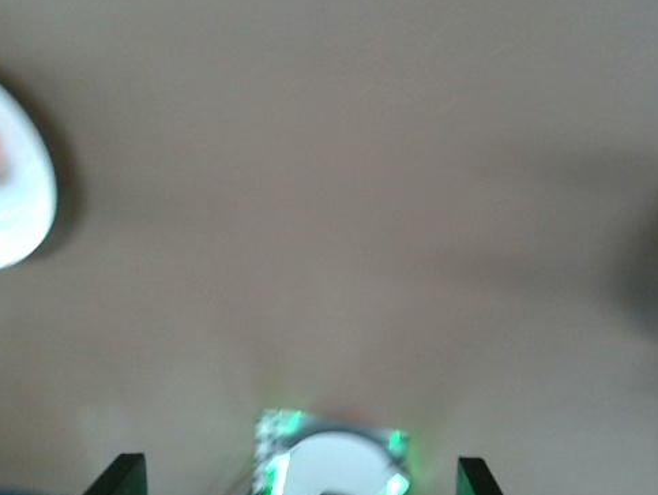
### In this picture, how far from the camera is pixel x=304, y=473?
A: 13.3 inches
B: 47.2 inches
C: 89.0 inches
D: 25.0 inches
D

### For this image, determine the depth of the plate at pixel x=4, y=214.
A: 22.6 inches
B: 12.6 inches
A

### does the camera sit more than 40 inches from pixel x=544, y=130
A: Yes
B: No
B

### Is pixel x=613, y=326 further away from the camera than pixel x=523, y=447?
A: Yes
B: No
B

### What is the distance between the camera and pixel x=639, y=117?
A: 6.2 inches
B: 17.9 inches
C: 8.8 inches
D: 12.6 inches
B

